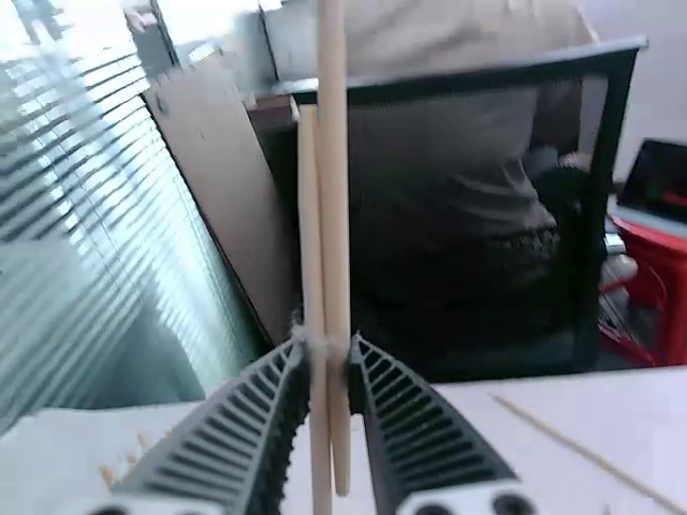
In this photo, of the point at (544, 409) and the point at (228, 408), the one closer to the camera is the point at (228, 408).
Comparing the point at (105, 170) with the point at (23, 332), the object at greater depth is the point at (105, 170).
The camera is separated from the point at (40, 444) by 20 inches.
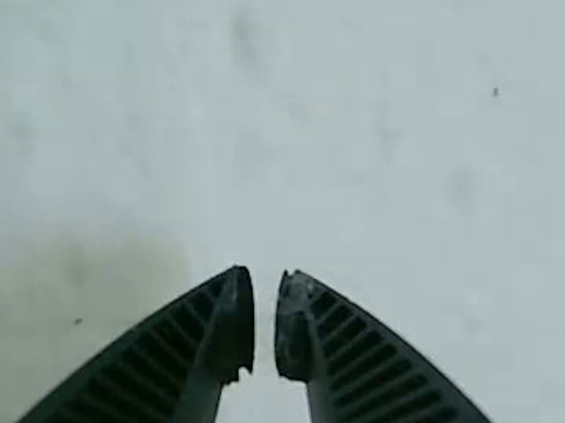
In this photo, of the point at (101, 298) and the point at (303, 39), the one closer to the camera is the point at (101, 298).
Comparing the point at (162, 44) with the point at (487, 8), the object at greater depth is the point at (487, 8).
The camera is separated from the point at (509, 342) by 7 inches.
